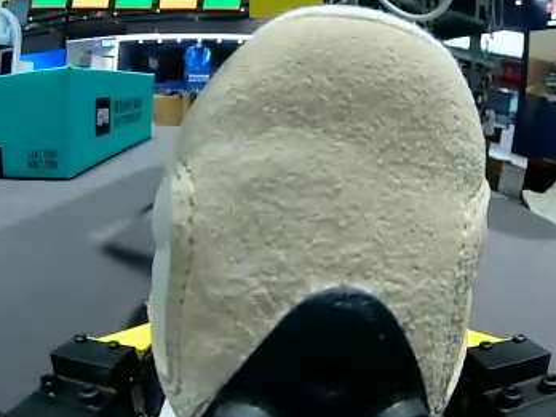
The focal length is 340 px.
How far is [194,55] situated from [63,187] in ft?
17.303

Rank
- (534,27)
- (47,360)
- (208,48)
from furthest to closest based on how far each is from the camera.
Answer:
(208,48)
(534,27)
(47,360)

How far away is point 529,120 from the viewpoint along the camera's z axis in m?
3.533

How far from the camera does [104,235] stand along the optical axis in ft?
0.790

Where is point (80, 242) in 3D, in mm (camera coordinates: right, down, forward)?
(-152, 26, 227)

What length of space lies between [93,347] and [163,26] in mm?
5988

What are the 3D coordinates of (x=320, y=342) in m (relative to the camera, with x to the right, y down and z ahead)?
(0.006, 0.022, 0.051)

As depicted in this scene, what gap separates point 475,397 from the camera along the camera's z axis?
0.062m

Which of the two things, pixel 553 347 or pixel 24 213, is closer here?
pixel 553 347

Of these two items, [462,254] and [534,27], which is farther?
[534,27]

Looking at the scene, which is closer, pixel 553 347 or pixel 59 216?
pixel 553 347

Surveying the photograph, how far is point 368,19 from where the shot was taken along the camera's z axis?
5.6cm

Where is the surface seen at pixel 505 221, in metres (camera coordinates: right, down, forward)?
(0.257, 0.016, 0.321)

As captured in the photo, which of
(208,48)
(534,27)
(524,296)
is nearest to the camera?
(524,296)

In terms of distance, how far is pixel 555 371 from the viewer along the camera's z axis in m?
0.110

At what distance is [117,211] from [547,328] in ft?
1.139

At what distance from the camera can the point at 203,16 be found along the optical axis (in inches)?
191.05

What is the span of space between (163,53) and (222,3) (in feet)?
4.121

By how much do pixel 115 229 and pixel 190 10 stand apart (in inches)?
223.46

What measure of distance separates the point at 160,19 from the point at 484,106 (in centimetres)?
503.5

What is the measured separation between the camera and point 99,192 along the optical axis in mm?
337

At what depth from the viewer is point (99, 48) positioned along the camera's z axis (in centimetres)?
480.4

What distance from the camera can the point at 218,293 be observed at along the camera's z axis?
5.6 centimetres
